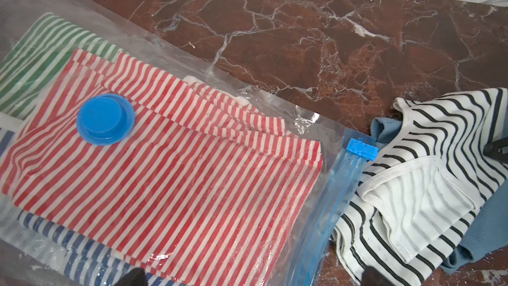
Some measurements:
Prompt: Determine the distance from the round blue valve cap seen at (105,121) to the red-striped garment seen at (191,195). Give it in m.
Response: 0.11 meters

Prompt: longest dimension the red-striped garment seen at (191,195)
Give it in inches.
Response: 12 inches

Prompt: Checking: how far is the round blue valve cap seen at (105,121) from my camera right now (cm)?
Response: 21 centimeters

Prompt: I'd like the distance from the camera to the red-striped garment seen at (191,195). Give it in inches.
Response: 9 inches

